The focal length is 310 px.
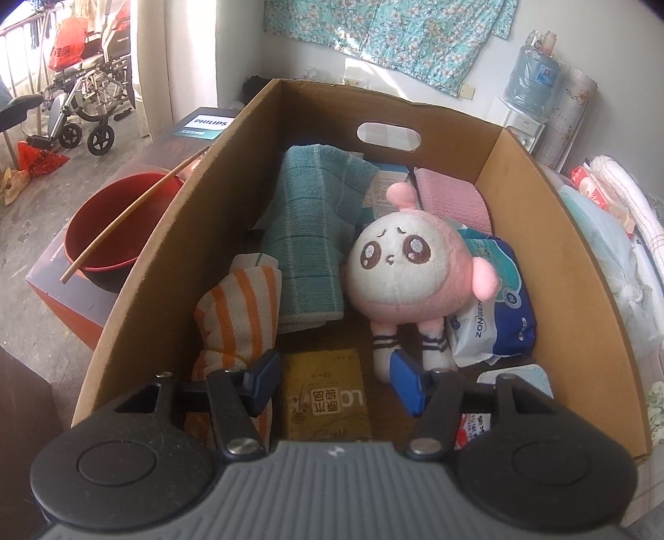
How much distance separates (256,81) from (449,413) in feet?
6.209

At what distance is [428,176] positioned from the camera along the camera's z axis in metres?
0.349

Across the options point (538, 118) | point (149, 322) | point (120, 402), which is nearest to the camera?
point (120, 402)

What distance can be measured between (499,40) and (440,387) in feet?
6.569

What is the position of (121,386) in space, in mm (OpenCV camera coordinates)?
(-85, 41, 97)

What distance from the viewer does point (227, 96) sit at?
1302 millimetres

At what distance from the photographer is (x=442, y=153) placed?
0.352 m

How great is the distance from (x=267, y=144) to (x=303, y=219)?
13.1 cm

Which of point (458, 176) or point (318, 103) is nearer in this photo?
point (318, 103)

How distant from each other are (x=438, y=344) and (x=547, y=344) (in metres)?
0.100

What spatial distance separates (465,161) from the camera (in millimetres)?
355

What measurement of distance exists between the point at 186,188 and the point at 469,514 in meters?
0.181

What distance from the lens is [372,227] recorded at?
21.9 cm

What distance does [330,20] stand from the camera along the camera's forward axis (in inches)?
49.33

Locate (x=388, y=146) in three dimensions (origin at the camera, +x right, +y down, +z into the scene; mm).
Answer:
(68, -175, 362)

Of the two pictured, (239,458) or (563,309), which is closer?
(239,458)

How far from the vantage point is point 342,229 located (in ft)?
0.768

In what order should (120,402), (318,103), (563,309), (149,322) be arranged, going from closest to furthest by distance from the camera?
(120,402), (149,322), (563,309), (318,103)

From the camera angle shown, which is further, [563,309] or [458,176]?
[458,176]

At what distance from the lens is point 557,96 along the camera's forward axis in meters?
1.225

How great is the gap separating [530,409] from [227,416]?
8.5 centimetres

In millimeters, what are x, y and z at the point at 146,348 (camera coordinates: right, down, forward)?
(-84, 28, 118)

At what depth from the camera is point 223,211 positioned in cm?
20.0
